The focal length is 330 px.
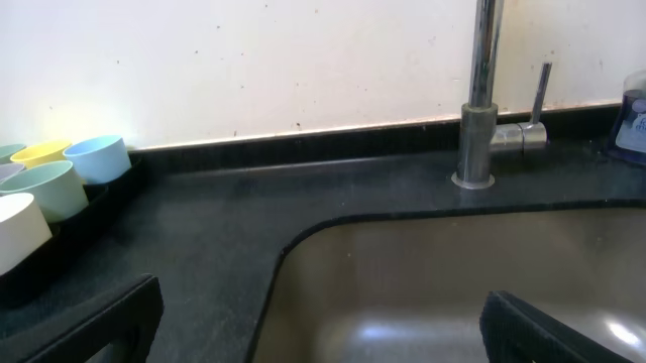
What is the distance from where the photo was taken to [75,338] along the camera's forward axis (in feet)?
0.21

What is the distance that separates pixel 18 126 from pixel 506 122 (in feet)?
2.55

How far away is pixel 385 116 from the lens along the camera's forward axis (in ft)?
1.65

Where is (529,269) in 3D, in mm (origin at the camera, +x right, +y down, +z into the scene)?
(233, 95, 368)

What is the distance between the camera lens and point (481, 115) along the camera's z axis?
0.36 m

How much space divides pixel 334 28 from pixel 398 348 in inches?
15.98

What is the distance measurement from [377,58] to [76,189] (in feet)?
1.42

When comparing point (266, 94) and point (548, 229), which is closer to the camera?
point (548, 229)

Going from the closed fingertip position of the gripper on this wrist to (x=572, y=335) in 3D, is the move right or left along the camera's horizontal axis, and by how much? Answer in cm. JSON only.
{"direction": "right", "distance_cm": 5.3}

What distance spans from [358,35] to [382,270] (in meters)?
0.31

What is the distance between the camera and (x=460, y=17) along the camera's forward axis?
432 mm

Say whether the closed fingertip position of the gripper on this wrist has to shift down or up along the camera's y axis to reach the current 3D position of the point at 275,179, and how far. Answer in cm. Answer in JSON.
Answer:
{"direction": "up", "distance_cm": 4.1}

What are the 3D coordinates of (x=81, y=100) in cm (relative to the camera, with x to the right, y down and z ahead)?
(-38.2, -13.4, 52.1)

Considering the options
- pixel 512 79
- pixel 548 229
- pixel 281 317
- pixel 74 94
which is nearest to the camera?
pixel 281 317

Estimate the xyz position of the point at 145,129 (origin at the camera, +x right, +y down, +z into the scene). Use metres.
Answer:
(-0.287, -0.090, 0.538)

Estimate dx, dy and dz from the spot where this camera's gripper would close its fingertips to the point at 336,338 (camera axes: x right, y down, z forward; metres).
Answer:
(0.017, 0.136, 0.269)

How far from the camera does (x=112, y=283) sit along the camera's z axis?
1.105 ft

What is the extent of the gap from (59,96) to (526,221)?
682 millimetres

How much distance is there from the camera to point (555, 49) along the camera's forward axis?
0.44 meters

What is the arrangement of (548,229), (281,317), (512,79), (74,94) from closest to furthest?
(281,317), (548,229), (512,79), (74,94)

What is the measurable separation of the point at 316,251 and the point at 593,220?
29.2 cm

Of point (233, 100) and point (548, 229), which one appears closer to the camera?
point (548, 229)

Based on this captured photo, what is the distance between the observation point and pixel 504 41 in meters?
0.44

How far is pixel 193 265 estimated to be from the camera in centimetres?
34.9

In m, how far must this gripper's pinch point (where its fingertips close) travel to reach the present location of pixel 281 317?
0.22

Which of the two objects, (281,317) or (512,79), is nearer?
(281,317)

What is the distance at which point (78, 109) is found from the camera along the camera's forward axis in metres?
0.53
